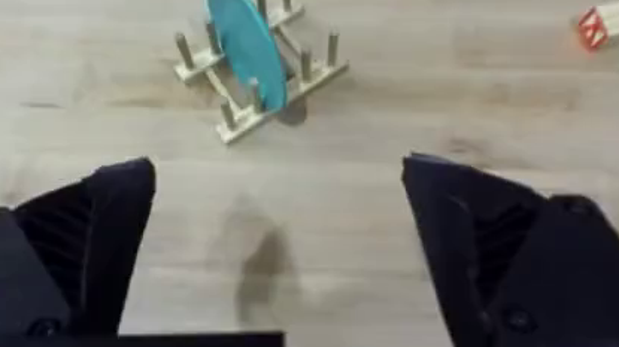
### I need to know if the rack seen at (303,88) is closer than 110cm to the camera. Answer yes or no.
Yes.

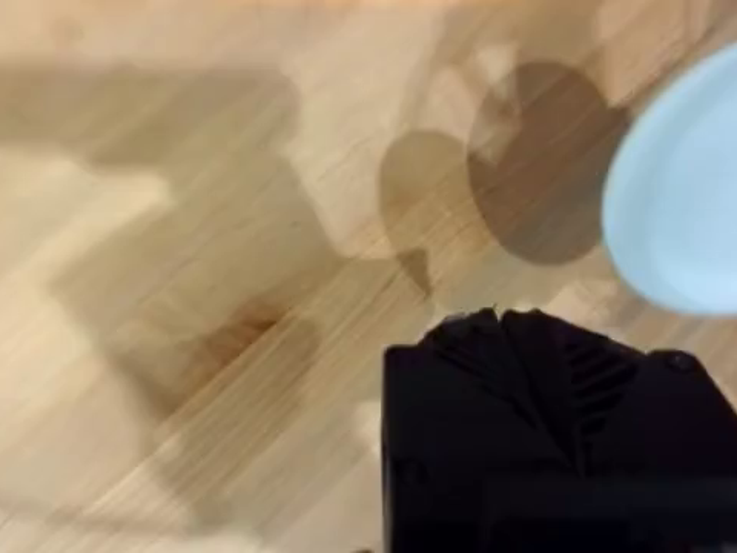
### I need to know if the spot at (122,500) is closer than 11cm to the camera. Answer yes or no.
No.

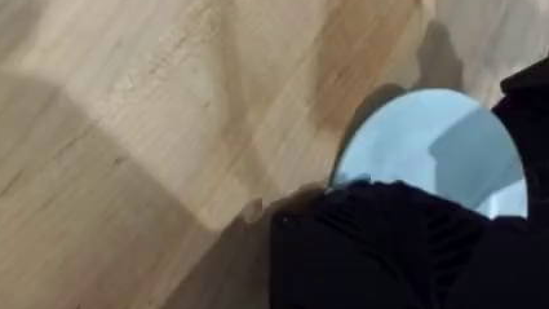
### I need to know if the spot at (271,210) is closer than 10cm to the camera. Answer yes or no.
No.

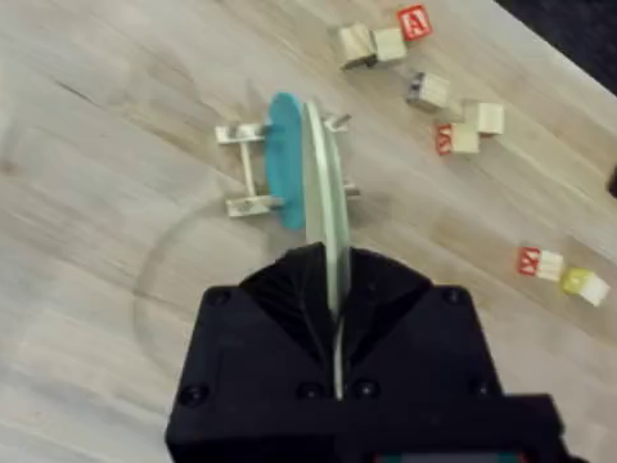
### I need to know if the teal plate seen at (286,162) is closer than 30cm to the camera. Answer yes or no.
No.

